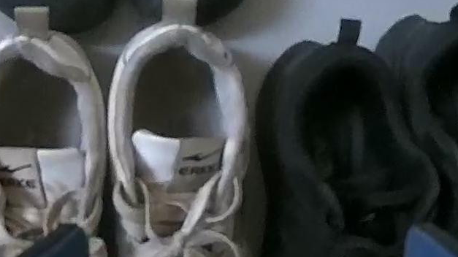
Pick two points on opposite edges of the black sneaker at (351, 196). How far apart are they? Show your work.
Actual span ≈ 12.1 cm
Opposite edges: (266, 198), (436, 195)
Span in the image = sqrt((436 - 266)^2 + (198 - 195)^2) = 170 px
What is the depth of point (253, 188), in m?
0.432
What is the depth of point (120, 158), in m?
0.311
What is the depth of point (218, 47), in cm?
34.9
